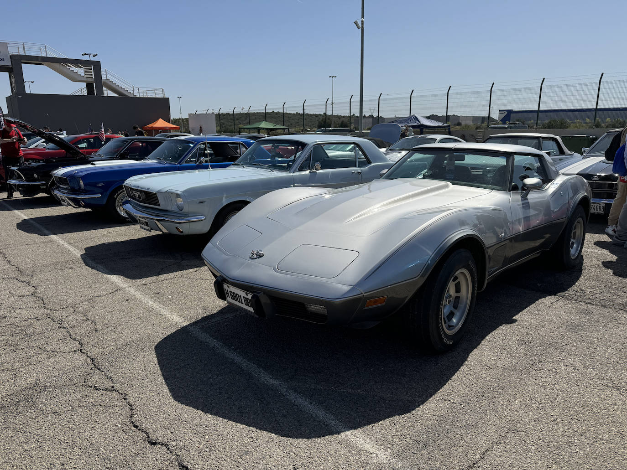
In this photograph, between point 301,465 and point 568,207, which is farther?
point 568,207

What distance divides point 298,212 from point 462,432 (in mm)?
1924

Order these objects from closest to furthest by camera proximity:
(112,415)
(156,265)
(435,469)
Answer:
(435,469) → (112,415) → (156,265)

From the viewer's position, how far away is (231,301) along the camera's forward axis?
311cm

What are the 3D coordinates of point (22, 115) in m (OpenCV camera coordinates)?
(-21.95, -9.02, 34.00)

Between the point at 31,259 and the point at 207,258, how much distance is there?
359 cm

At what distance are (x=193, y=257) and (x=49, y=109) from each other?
120 feet

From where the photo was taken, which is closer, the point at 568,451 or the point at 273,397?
the point at 568,451

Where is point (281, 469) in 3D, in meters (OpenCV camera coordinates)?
(-0.15, 1.10, 2.12)

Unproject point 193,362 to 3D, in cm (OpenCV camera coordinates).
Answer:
(-83, 88, 312)

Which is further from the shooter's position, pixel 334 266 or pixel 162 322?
pixel 162 322

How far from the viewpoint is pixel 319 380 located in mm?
2891

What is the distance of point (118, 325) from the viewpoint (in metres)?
3.74

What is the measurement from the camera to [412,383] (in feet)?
9.34

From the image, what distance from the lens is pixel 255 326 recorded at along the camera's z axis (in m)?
3.69

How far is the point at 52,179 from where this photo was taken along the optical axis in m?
9.12

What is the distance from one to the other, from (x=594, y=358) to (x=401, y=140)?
38.4 feet

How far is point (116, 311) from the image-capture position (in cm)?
402

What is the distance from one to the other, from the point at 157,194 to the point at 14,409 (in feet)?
11.3

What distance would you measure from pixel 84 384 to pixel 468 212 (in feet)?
9.41

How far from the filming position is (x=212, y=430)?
239 cm

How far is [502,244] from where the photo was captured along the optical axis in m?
3.65

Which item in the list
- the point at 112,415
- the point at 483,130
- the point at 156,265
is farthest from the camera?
the point at 483,130
